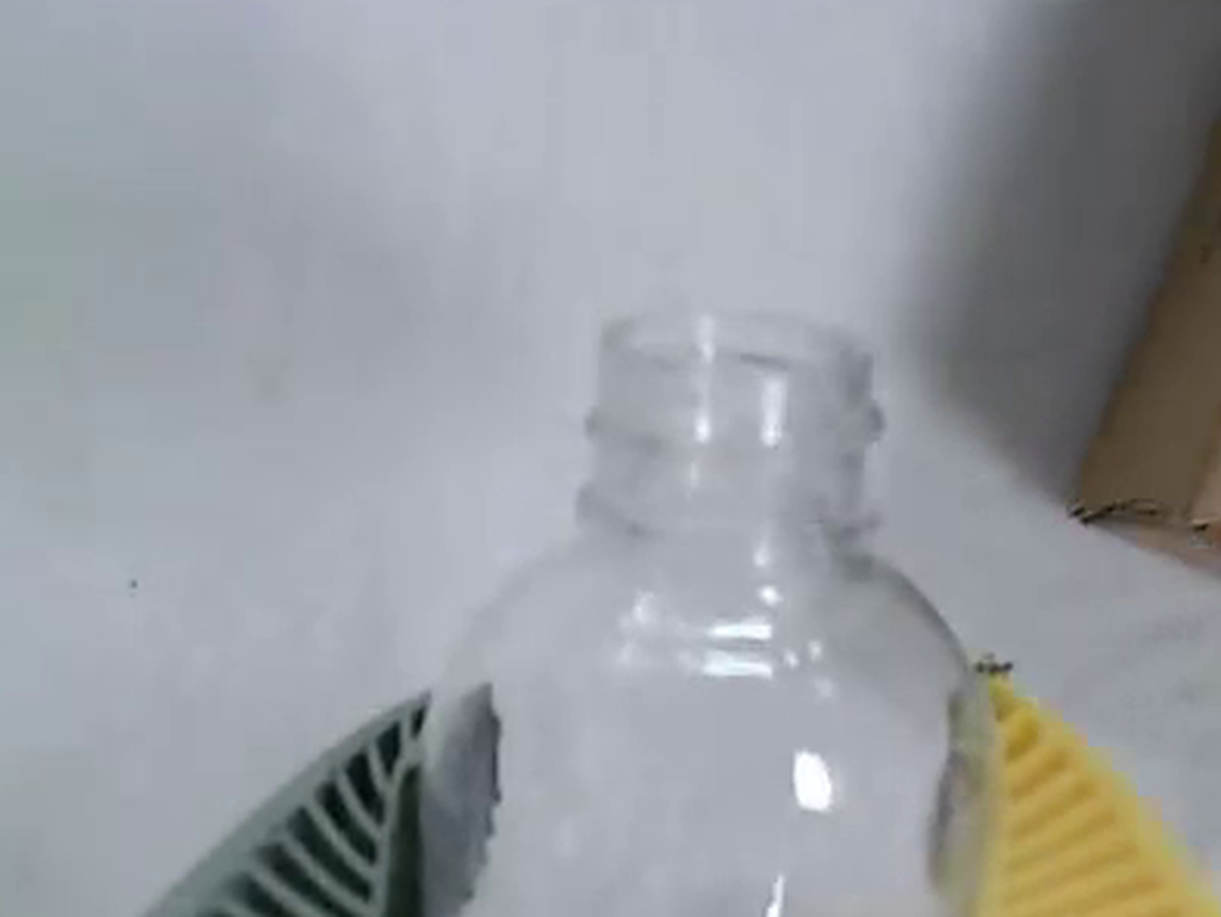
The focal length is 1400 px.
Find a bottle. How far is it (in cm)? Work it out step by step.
Position in the image: (692, 785)
Edge pixels: (422, 777), (965, 782)
Size in pixels = √((965 - 422)² + (782 - 777)²) = 543 px
Actual size ≈ 4.3 cm
Depth = focal length · actual size / size in pixels = 1400 · 4.3 / 543 = 11.1 cm
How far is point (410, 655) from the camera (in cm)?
22.0
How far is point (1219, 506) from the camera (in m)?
0.166
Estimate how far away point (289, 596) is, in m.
0.220
